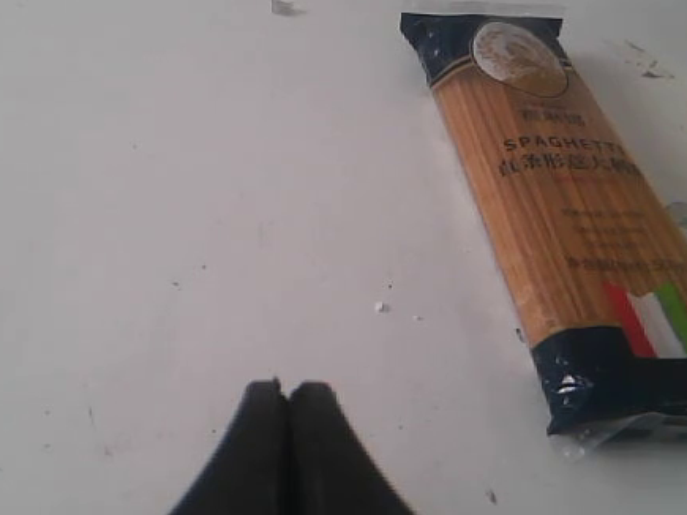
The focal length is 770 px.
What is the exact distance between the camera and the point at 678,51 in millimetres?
515

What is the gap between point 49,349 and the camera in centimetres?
28.5

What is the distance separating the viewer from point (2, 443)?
255 millimetres

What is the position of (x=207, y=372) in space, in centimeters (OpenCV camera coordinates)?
(-5.1, 4.3, 28.7)

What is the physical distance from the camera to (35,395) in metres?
0.270

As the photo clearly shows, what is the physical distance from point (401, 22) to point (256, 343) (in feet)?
0.836

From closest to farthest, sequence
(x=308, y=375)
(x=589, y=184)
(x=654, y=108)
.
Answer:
1. (x=308, y=375)
2. (x=589, y=184)
3. (x=654, y=108)

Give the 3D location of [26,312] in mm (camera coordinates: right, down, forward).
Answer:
(-124, 21, 297)

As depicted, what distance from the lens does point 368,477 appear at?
90 millimetres

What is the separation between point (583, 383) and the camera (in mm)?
278

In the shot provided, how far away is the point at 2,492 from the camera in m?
0.242

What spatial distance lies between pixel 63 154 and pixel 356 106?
0.161 metres

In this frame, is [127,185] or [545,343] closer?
[545,343]

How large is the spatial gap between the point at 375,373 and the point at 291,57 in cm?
24.0

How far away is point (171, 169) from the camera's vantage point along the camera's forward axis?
0.374 meters

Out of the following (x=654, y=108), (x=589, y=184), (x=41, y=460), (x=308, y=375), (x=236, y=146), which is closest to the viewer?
(x=41, y=460)

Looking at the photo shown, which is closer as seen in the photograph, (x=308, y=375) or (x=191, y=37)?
(x=308, y=375)

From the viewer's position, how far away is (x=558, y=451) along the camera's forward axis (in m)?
0.283

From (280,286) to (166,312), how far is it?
0.160ft

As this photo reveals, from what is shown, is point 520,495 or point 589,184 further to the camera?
point 589,184

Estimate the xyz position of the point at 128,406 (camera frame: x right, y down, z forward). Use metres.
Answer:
(-0.076, 0.053, 0.271)

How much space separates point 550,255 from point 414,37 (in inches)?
7.77

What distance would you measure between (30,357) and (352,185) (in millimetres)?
173
